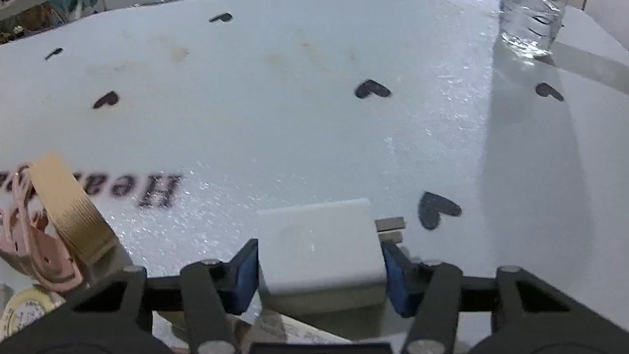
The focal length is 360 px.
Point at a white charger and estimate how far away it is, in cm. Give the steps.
Pixel: (321, 253)
Edges: (261, 266), (381, 251)
Apparent size = sqrt((381 - 261)^2 + (266 - 251)^2) = 121 px
Physical size ≈ 4.4 cm
Distance = focal length * physical size / apparent size = 360 * 4.4 / 121 = 13.1 cm
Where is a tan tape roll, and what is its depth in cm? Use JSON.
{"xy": [69, 210], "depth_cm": 14.5}
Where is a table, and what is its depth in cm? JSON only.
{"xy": [297, 94], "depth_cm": 26.7}
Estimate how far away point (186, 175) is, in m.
0.212
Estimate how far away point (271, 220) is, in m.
0.138
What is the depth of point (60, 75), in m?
0.328
